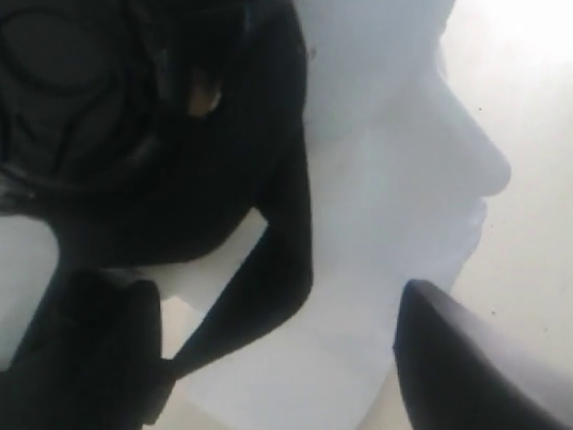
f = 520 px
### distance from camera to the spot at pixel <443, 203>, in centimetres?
About 16.3 cm

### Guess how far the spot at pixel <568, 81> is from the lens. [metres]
About 0.466 m

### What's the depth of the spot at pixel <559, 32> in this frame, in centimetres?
About 50.1 cm

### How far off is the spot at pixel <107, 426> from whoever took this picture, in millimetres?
About 88 mm

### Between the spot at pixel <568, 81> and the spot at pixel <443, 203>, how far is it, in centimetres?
About 38.0 cm

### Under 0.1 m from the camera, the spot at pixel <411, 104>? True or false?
False

